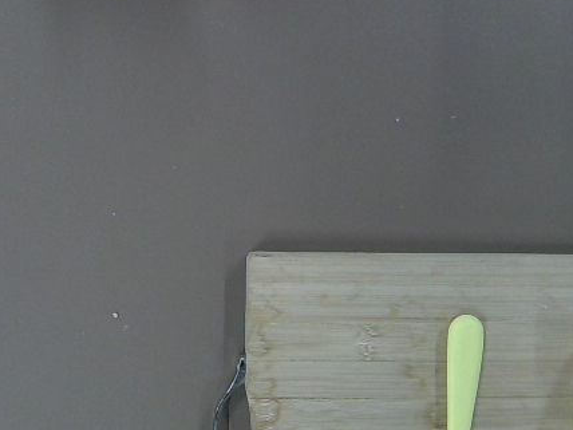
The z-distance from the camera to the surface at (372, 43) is 390mm.
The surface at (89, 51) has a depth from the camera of 367mm.
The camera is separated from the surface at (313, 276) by 367mm.
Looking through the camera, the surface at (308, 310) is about 366mm away.
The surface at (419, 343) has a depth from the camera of 374mm.
